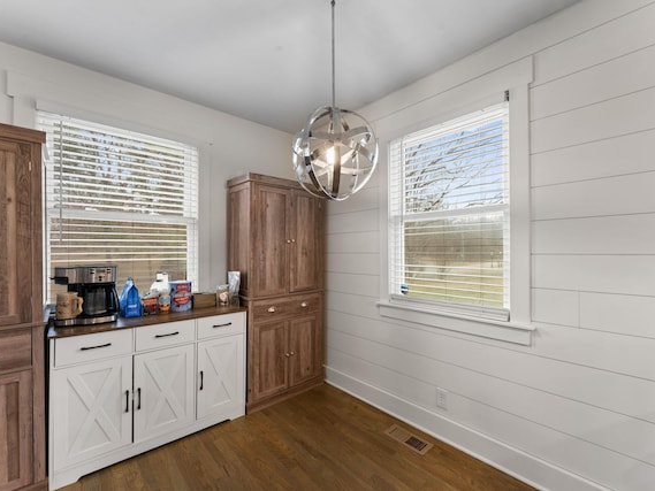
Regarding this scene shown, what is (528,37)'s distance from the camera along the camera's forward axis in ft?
6.08

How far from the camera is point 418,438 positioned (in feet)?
7.56

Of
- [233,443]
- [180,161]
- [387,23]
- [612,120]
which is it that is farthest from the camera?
[180,161]

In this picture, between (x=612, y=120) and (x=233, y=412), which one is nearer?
(x=612, y=120)

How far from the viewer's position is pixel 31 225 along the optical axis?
184 centimetres

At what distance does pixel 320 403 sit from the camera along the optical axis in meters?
2.89

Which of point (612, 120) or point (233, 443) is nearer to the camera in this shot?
point (612, 120)

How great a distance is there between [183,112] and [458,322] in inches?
118

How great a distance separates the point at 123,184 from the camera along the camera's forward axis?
104 inches

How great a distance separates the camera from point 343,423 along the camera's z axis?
8.32ft

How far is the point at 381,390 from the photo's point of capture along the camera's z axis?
2.76 meters

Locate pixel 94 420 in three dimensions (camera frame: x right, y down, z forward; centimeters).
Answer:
(-148, 112, 205)

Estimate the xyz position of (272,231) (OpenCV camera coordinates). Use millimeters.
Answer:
(-517, -131, 2955)

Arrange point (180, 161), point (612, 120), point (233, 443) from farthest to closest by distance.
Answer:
point (180, 161)
point (233, 443)
point (612, 120)

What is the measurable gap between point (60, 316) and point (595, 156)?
333 cm

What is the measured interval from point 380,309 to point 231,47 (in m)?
2.34

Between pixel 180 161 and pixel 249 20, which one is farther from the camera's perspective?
pixel 180 161

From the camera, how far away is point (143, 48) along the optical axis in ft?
7.22

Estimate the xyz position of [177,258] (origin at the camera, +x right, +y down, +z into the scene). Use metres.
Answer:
(-1.38, 0.12, 2.93)

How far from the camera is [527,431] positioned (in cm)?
184

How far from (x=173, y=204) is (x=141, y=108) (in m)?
0.82

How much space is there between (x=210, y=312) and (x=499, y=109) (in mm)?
2633

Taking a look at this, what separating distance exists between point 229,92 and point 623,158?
285 centimetres
